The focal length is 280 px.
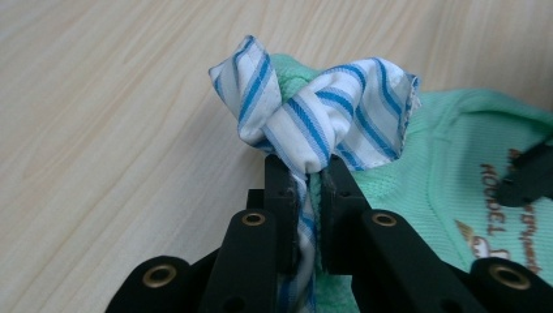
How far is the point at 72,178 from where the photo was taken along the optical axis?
0.18 m

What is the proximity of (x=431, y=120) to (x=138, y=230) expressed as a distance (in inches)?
7.91

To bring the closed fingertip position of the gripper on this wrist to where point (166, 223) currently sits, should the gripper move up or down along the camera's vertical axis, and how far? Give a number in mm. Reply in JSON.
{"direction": "down", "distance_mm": 32}

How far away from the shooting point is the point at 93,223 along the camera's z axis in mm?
167

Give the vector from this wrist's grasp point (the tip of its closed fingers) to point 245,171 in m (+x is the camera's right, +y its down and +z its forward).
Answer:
(-0.029, 0.002, 0.066)

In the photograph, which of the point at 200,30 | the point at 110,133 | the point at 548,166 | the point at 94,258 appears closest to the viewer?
the point at 548,166

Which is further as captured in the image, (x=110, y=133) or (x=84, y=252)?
(x=110, y=133)

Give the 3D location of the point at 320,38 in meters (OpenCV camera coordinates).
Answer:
(0.034, -0.092, 0.220)

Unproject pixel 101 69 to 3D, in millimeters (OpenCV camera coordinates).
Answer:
(-130, -64, 208)

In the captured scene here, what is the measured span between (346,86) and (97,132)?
17.2 cm

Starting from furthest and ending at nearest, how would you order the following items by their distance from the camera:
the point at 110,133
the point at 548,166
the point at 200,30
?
1. the point at 200,30
2. the point at 110,133
3. the point at 548,166

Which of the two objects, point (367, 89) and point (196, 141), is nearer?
point (367, 89)

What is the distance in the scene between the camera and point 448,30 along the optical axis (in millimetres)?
223

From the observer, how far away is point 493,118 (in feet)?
0.64

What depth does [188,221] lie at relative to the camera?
0.552 feet

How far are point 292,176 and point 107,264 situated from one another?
133 mm

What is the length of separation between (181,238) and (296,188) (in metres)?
0.10

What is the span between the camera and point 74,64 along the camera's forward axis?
21.0cm

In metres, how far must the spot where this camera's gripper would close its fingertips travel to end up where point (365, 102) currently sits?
0.04

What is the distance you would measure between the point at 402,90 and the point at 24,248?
217mm

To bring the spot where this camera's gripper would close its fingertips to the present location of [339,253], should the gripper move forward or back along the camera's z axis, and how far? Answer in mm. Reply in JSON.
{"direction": "back", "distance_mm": 32}

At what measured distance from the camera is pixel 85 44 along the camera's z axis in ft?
0.71

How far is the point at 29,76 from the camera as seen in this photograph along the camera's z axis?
0.21m

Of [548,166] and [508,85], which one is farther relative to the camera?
[508,85]

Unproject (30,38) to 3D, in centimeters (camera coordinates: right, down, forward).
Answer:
(-19.2, -9.2, 21.9)

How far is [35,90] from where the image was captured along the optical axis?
20.2cm

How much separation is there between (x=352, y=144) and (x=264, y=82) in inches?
2.18
